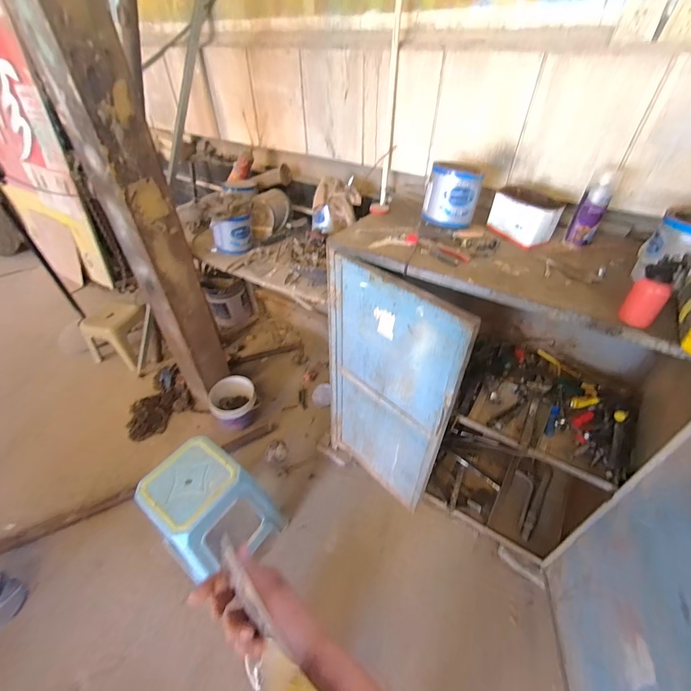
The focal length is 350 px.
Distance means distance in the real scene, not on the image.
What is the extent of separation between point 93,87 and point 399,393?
1.262 metres

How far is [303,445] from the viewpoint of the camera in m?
1.765

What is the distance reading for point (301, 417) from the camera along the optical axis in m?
1.883

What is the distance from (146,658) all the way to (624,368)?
1931 millimetres

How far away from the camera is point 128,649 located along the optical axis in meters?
1.211

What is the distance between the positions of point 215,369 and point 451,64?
1.601 m

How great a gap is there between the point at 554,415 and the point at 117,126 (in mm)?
1643

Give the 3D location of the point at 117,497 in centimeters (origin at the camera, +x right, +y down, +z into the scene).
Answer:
(-104.3, 69.3, 159.2)

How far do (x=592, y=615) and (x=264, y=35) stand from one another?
7.652ft

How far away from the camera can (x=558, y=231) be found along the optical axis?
1020 millimetres

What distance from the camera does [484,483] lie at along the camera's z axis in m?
1.500

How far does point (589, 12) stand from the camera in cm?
89.5

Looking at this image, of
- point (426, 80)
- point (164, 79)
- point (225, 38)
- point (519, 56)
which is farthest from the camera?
point (164, 79)

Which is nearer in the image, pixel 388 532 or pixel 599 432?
pixel 599 432

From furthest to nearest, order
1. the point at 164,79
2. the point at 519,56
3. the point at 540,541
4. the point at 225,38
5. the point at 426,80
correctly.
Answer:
the point at 164,79 > the point at 225,38 > the point at 540,541 > the point at 426,80 > the point at 519,56

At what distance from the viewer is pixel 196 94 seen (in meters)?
1.755

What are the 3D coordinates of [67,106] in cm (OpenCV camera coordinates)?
(-82.8, -71.1, 103.6)

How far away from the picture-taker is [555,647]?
3.661ft

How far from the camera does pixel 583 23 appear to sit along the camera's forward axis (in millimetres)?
906

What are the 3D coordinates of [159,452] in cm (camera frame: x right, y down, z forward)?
(-96.0, 55.5, 179.7)

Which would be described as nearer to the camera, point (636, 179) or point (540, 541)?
point (636, 179)

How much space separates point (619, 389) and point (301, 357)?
1.588m

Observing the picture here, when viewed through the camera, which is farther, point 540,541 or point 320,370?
point 320,370
